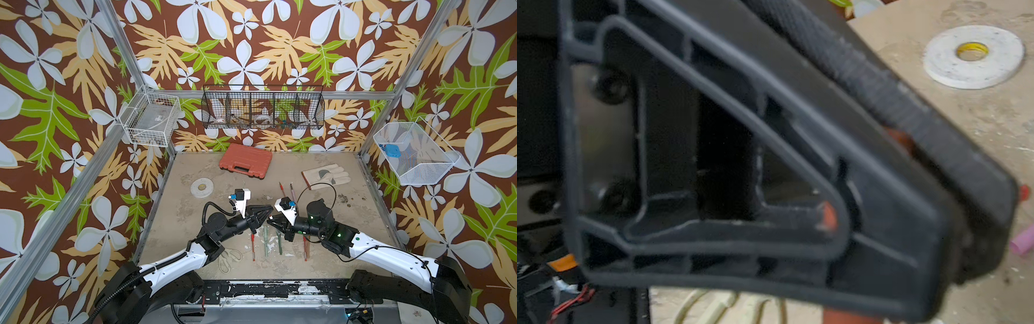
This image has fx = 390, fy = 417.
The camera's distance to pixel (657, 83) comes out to 0.08 metres.
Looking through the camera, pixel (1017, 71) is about 0.44 metres away.
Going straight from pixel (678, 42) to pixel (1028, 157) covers 0.40 metres.
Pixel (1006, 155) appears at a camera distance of 0.37 metres.
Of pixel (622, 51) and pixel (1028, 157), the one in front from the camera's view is pixel (622, 51).
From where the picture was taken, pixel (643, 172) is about 0.09 metres away.
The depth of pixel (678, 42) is 0.07 metres.
